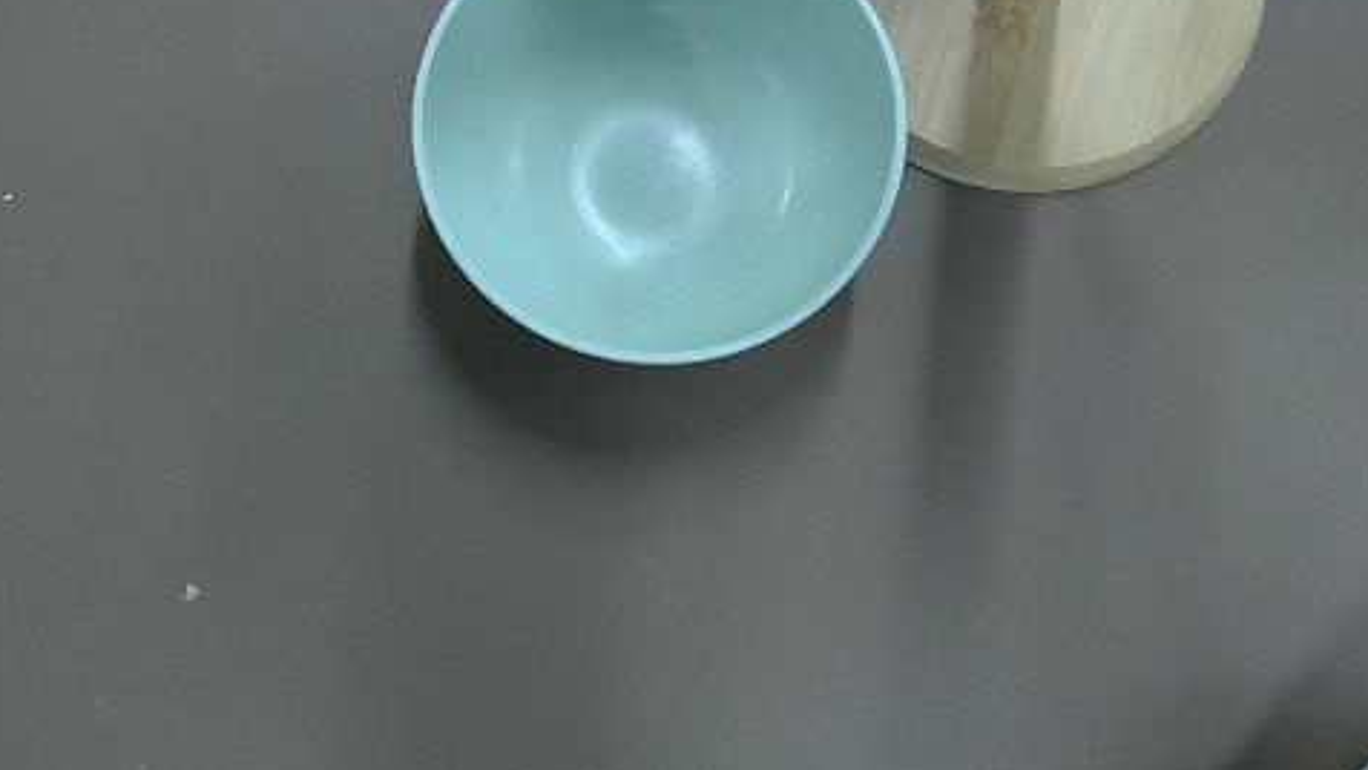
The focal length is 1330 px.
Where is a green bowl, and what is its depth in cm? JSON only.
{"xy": [662, 124], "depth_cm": 41.2}
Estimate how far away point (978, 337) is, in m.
0.406
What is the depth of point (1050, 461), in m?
0.399
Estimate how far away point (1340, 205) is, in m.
0.410
